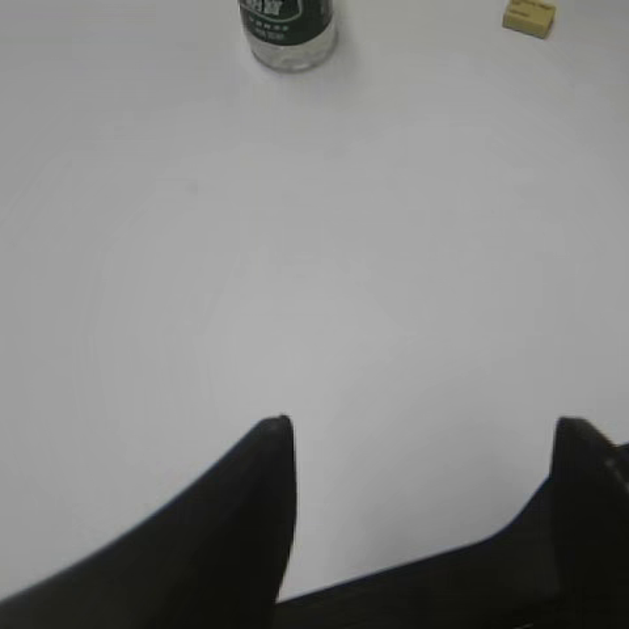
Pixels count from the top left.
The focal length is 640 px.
Does pointing the jaws straight at the bottle require an upward or a downward shift in the gripper camera image?
a) down
b) up
-> b)
Estimate the left/right move needed to align the gripper with the bottle.
a) 3.0 inches to the left
b) 3.0 inches to the right
-> a)
